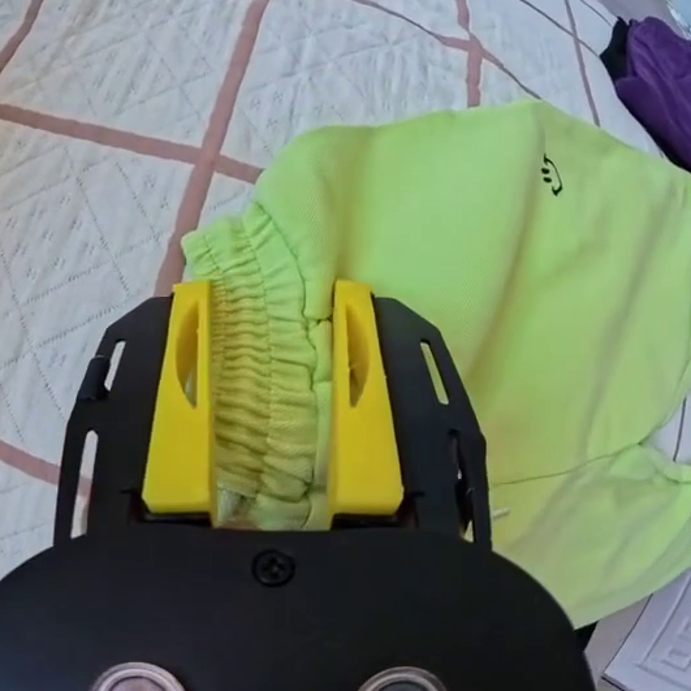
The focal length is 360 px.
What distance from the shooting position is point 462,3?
0.851 feet

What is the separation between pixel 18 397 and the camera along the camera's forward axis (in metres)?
0.14

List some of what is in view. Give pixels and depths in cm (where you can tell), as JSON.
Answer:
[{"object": "bunched elastic waistband", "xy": [259, 393]}, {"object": "green pants", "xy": [514, 263]}, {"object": "white quilted bed", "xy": [150, 16], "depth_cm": 16.2}]

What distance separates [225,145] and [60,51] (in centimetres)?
15.1

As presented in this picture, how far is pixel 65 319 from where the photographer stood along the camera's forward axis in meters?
0.15

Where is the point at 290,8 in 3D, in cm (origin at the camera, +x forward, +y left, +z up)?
(19.6, 2.6, 25.0)

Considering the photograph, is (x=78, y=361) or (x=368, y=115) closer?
(x=78, y=361)

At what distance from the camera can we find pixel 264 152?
0.19 meters

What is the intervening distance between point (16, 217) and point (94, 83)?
104 millimetres

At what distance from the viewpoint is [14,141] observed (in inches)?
5.33

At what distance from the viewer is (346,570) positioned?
0.176 ft

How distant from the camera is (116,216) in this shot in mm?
161

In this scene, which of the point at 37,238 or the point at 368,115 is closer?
the point at 37,238

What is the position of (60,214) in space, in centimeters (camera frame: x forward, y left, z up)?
(14.9, 15.5, 7.0)

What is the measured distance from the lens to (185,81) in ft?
0.57

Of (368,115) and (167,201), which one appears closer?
(167,201)

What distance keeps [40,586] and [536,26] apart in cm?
56.4

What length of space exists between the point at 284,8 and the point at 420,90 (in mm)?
122
